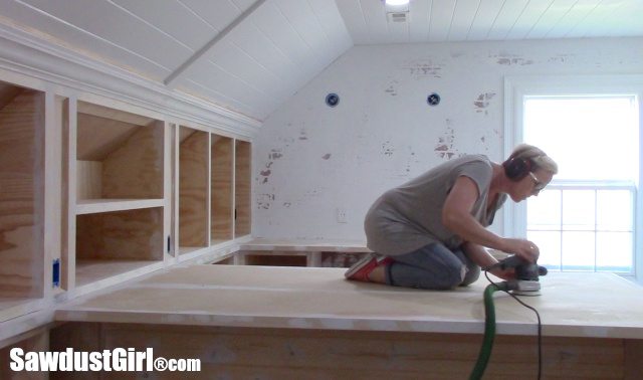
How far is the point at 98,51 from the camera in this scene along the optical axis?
80.7 inches

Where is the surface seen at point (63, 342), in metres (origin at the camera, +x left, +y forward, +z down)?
(1.00, 2.10, 0.59)

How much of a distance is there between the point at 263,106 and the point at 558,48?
2294 mm

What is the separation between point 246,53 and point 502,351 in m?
2.05

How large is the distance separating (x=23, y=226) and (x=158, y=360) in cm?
71

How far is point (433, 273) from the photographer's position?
231 cm

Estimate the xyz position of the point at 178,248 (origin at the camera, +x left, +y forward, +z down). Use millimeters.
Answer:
(804, 3037, 330)

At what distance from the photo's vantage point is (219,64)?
2910 mm

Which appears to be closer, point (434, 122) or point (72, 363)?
point (72, 363)

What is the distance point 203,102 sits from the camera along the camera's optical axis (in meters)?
3.08

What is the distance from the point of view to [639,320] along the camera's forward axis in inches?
72.2

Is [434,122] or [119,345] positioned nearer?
[119,345]

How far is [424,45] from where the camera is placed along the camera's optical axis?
14.0 ft

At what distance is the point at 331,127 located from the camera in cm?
436

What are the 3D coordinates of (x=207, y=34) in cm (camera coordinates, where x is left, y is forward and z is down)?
(54, 255, -73)

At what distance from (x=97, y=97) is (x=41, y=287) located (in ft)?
2.52

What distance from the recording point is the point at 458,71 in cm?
424

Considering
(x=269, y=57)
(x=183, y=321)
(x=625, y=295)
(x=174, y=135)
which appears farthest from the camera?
(x=269, y=57)

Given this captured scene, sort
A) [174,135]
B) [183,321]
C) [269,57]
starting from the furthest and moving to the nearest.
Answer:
1. [269,57]
2. [174,135]
3. [183,321]

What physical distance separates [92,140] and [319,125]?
2109 millimetres

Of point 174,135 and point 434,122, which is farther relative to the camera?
point 434,122

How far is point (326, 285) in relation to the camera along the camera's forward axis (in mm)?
2426

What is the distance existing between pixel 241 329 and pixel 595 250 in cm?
319
